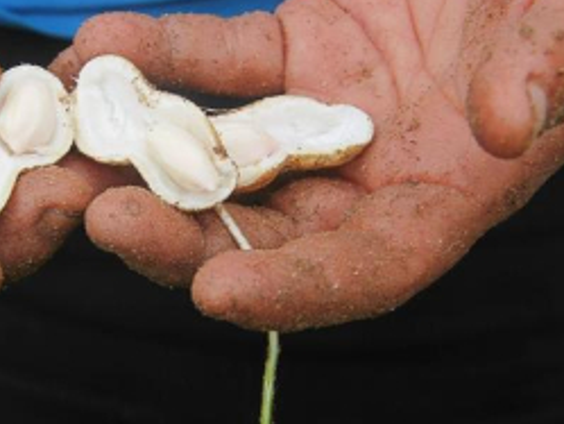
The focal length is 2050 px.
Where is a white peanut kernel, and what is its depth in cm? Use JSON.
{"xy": [28, 116], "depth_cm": 46.8}
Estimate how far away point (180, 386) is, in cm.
50.3
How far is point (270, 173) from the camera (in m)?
0.468
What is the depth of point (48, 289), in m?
0.501
